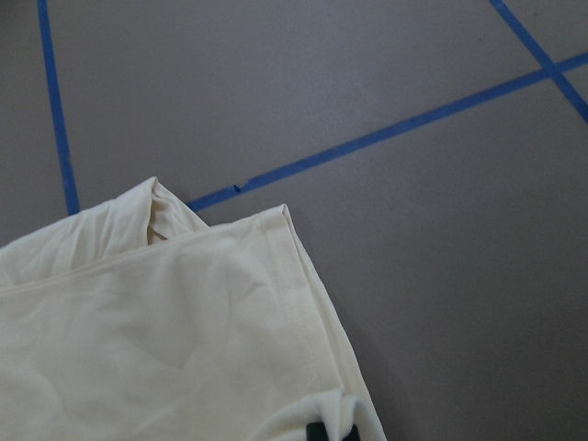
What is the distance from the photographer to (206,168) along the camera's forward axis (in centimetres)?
33.9

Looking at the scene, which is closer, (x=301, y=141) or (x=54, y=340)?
(x=54, y=340)

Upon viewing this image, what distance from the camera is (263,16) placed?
15.71 inches

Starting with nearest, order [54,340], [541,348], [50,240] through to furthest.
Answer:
[541,348] → [54,340] → [50,240]

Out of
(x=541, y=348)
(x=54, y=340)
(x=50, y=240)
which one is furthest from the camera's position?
(x=50, y=240)

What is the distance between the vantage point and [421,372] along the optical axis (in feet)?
0.856

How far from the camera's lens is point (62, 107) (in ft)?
1.255

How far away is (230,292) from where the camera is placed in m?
0.290

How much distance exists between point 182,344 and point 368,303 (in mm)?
125

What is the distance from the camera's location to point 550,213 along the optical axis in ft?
0.959

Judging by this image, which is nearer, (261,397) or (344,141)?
(261,397)

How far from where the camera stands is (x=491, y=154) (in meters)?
0.315

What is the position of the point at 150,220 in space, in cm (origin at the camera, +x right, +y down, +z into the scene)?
(-10.8, 0.1, 31.7)

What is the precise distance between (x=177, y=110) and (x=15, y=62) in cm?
18.9

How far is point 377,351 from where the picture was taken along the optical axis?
26.9 centimetres

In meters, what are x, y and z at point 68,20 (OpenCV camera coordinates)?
(-0.230, -0.201, 0.429)

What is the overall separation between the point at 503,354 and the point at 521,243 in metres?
0.076

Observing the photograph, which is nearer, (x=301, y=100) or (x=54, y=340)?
(x=54, y=340)

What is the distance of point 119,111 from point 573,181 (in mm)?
364

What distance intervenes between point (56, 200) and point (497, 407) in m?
0.350

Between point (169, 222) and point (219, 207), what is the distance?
0.038m

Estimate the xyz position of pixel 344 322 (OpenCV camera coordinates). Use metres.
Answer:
(0.033, 0.067, 0.279)

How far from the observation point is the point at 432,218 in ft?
0.987
